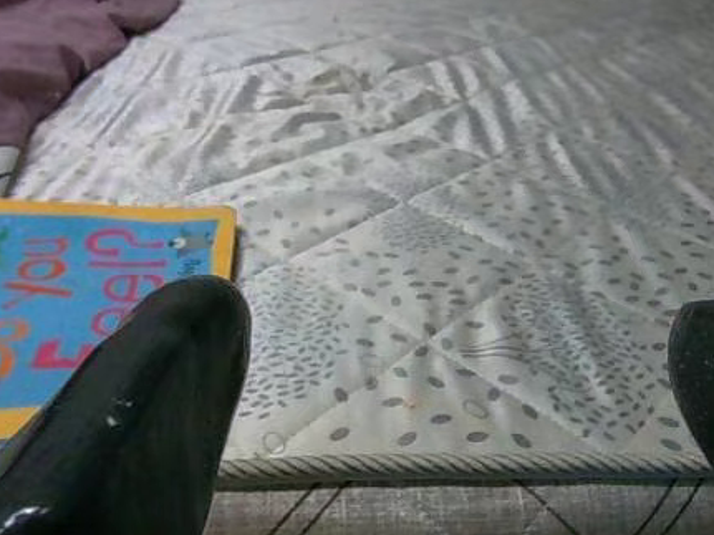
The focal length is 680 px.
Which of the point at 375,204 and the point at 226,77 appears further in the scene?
the point at 226,77

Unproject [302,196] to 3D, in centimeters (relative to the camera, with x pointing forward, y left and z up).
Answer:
(44.2, 3.5, 4.6)

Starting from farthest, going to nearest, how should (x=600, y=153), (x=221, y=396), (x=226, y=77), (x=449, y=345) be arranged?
(x=226, y=77) → (x=600, y=153) → (x=449, y=345) → (x=221, y=396)

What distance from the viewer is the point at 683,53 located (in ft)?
2.599

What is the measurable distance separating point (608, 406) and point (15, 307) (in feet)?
0.879

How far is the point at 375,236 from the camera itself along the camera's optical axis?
40.2 cm

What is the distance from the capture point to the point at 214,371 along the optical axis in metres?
0.090

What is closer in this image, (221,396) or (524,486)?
(221,396)

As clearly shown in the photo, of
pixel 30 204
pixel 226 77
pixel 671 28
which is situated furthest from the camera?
pixel 671 28

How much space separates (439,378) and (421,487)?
0.057 m

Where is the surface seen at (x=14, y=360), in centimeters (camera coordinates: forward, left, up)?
(29.2, 14.0, -3.8)

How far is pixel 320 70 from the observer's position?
2.164ft

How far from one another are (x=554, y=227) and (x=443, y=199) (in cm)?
7.5

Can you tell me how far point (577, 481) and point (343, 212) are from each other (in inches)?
8.83

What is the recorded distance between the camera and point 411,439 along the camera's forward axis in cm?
27.2

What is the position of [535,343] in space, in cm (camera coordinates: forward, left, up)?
(32.1, -8.7, -3.7)

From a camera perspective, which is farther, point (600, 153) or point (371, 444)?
point (600, 153)

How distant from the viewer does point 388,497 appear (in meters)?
0.256

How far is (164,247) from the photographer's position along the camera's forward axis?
368 millimetres

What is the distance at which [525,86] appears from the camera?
64.8 centimetres

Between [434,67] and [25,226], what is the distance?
0.443 m

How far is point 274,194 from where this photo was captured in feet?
1.452

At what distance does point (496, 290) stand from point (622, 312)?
0.067 metres
